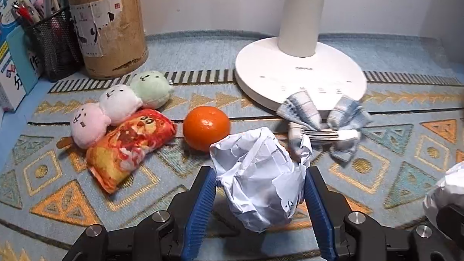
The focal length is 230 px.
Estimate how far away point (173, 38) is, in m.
0.330
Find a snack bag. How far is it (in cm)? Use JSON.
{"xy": [130, 149], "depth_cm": 15.9}
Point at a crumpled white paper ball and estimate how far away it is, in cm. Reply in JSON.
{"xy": [260, 182], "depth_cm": 10.6}
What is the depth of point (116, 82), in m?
0.253
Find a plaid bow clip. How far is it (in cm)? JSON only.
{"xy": [323, 126], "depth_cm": 20.4}
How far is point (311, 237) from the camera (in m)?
0.139
